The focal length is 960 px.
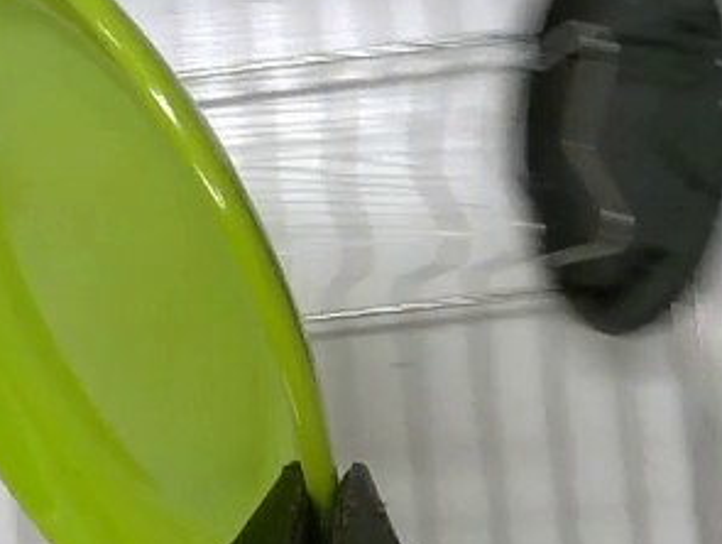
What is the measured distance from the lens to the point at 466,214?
0.431 m

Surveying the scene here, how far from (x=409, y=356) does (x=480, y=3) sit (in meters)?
0.158

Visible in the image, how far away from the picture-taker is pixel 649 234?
32.7 centimetres

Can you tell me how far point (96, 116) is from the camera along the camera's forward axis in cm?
18.4

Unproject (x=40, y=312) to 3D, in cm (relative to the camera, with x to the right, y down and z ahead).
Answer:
(-7.3, 1.0, 22.0)

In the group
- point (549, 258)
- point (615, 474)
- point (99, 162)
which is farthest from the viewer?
point (615, 474)

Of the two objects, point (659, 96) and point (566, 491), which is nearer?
point (659, 96)

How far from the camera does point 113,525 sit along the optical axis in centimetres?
21.6

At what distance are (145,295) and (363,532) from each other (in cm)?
9.9

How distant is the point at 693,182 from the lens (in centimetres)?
31.1

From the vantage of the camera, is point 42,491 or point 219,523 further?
point 42,491

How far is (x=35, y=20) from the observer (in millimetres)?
179

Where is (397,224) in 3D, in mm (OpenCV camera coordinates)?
(16, -20, 432)

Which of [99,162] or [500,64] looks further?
[500,64]

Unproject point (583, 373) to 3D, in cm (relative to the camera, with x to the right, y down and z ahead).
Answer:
(9.9, 4.6, 42.4)

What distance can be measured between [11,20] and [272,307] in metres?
0.089

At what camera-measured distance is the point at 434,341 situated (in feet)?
1.405

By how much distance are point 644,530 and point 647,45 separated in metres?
0.213

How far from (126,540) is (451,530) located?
236mm

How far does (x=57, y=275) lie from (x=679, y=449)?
30.6 centimetres

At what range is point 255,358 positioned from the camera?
6.91 inches

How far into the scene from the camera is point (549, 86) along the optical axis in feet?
1.249

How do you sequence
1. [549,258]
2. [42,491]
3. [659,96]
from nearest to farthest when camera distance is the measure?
1. [42,491]
2. [659,96]
3. [549,258]
